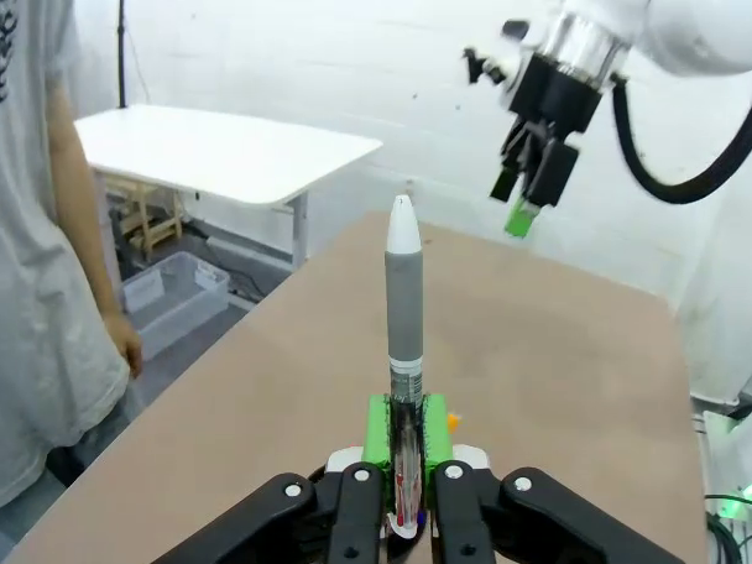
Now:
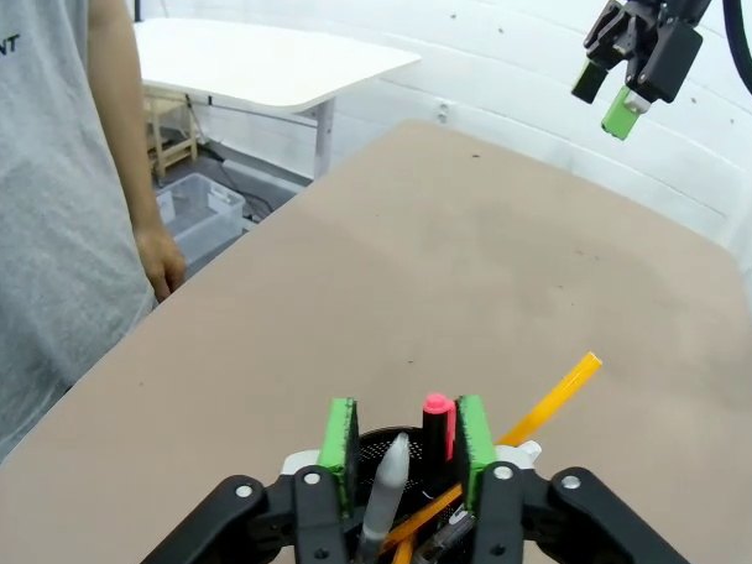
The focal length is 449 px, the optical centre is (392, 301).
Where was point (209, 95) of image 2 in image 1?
[195, 192]
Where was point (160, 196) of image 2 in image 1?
[149, 274]
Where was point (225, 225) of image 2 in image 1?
[212, 300]
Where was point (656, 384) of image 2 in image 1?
[578, 422]
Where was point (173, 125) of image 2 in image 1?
[158, 203]
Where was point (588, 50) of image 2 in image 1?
[502, 158]
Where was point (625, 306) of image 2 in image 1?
[554, 361]
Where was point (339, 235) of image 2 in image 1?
[316, 321]
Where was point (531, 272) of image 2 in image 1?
[472, 341]
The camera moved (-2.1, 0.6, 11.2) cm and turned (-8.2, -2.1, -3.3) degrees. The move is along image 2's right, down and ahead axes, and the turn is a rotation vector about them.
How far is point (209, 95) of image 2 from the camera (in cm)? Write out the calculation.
Match in image 1: (195, 192)
Lens distortion: too large to triangulate
Depth ≈ 72.2 cm
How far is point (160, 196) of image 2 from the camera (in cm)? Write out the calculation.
Match in image 1: (149, 274)
Lens distortion: too large to triangulate
Depth ≈ 166.1 cm
